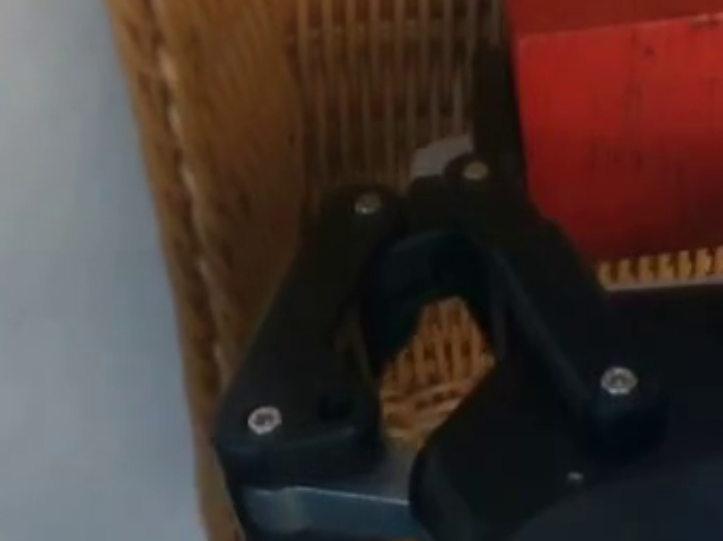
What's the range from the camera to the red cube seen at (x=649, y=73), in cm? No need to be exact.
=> Approximately 20cm.
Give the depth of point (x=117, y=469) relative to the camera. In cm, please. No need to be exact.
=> Approximately 40cm.
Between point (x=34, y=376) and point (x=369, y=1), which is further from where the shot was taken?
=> Point (x=34, y=376).
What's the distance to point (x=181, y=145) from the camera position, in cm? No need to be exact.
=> Approximately 25cm.
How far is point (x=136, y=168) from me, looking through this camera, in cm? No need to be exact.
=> Approximately 33cm.
